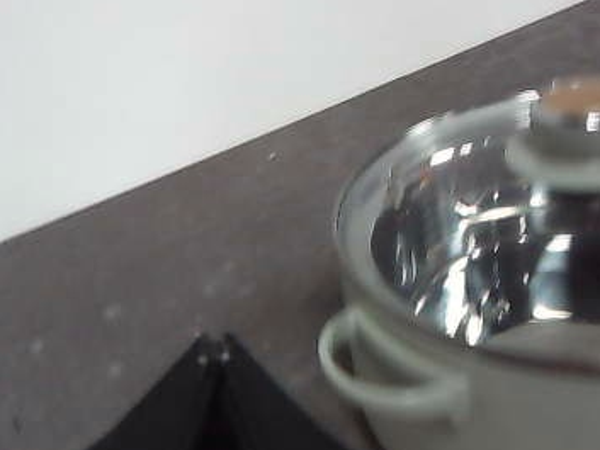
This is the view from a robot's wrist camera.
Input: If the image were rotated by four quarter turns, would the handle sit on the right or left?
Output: Right.
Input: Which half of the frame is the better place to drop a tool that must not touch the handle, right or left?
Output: Left.
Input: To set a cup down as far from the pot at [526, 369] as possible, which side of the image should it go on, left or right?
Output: Left.
